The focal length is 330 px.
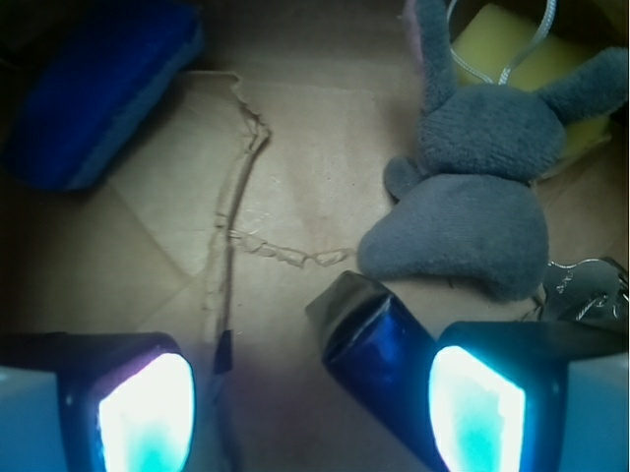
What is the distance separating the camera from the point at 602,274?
0.10m

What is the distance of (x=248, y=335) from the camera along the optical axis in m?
0.11

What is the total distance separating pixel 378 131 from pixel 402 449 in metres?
0.11

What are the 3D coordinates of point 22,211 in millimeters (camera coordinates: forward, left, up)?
(109, 99, 10)

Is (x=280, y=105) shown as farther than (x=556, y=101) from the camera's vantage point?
Yes

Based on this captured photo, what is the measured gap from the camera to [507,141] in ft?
0.25

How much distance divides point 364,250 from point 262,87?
0.07 metres

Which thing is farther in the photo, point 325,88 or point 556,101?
point 325,88

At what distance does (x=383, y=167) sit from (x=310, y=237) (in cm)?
3.7

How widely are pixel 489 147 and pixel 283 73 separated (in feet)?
0.25

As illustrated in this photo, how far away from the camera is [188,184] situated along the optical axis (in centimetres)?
11.3

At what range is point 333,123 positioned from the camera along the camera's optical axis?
4.60 inches

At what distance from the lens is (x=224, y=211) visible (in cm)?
11.2

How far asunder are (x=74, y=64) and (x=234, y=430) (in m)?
0.13

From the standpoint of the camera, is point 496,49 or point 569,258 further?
point 569,258

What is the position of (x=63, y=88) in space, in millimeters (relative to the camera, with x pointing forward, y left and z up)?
(91, 71, 46)

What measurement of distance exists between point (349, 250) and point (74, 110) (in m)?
0.10

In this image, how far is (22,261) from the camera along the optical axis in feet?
0.35

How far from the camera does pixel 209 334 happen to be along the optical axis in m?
0.11

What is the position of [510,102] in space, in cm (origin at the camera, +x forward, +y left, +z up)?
(7.6, -5.2, 3.4)

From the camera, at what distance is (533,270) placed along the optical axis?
87 mm
